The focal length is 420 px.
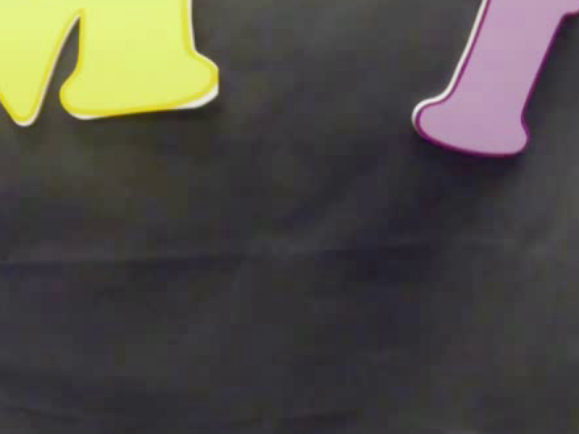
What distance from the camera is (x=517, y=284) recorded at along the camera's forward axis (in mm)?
441

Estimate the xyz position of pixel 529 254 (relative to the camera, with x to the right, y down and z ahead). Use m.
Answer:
(0.272, 0.036, 0.429)

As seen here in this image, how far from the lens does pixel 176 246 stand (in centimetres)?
44.8

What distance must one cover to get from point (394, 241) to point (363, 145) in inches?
4.96

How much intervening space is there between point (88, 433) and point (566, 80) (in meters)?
0.911

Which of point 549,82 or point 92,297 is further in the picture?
point 92,297

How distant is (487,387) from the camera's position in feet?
1.597

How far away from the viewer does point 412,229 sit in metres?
0.444

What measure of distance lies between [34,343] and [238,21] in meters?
0.532

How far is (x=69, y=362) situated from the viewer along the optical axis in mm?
519

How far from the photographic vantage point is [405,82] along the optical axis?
0.380m

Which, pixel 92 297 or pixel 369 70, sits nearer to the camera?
pixel 369 70

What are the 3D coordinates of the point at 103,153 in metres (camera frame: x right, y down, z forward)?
(-0.187, -0.084, 0.400)

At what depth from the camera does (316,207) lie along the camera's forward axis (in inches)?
17.09

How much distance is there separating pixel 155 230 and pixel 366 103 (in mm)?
258

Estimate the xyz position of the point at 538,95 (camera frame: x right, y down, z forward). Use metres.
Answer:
(0.250, -0.166, 0.375)

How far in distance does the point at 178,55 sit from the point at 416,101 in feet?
0.737

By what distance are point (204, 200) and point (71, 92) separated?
195mm

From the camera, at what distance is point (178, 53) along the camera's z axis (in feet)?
1.149

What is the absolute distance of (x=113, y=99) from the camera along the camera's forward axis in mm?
368
